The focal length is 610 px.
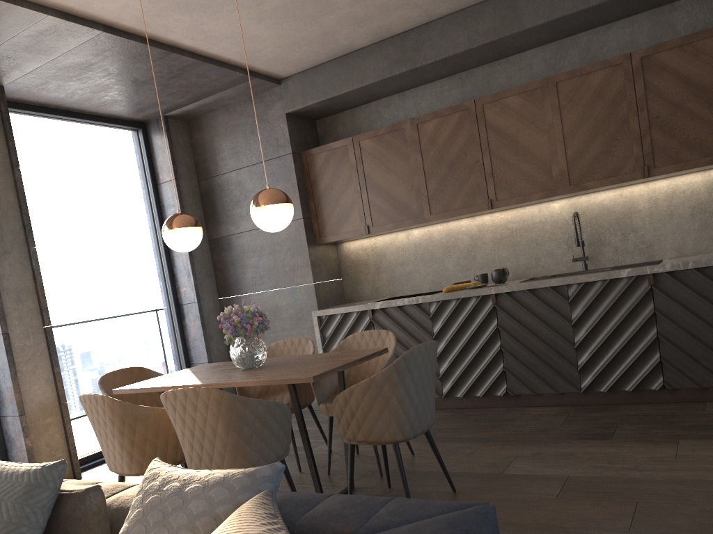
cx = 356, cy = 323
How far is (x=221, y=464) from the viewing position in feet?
9.06

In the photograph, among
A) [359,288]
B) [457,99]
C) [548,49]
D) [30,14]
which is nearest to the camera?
[30,14]

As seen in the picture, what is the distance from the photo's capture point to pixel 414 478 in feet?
11.6

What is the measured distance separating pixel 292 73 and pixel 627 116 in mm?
2800

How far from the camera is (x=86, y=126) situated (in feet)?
17.9

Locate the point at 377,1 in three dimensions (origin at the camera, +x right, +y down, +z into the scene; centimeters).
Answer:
(14, -223, 426)

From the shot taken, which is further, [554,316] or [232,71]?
[232,71]

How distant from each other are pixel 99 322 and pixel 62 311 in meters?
0.36

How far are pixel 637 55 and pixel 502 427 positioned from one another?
2718 millimetres

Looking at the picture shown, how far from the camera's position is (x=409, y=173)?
17.0ft

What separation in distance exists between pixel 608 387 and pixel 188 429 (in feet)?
9.90

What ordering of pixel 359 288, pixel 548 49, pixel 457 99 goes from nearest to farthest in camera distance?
pixel 548 49
pixel 457 99
pixel 359 288

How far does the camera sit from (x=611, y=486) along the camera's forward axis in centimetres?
298

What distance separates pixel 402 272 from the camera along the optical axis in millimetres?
5734

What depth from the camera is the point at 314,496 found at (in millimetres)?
1780

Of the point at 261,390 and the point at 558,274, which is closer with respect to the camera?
the point at 261,390

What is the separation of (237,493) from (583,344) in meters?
3.45

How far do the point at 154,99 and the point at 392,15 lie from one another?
2.21m

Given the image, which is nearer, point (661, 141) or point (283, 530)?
point (283, 530)

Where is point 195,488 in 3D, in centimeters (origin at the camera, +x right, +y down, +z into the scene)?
(-44, 45, 168)

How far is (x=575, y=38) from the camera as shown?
470 cm

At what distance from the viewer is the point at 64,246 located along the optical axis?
16.9 ft

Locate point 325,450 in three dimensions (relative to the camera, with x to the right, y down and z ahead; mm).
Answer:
(-223, 919, 4423)
